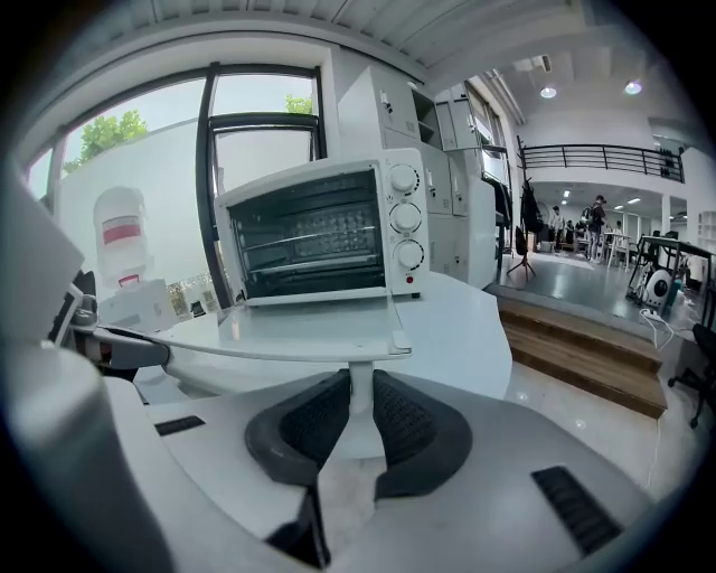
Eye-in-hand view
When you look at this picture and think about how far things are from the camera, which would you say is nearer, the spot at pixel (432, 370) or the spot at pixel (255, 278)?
The spot at pixel (432, 370).

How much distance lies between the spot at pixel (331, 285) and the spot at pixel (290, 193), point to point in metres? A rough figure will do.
0.21 m.

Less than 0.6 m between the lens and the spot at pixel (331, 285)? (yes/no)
Yes.

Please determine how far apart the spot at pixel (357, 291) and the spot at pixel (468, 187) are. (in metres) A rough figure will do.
1.41 m.

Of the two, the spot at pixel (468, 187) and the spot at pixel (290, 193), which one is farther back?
The spot at pixel (468, 187).

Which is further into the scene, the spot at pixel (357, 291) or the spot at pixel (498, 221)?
The spot at pixel (498, 221).

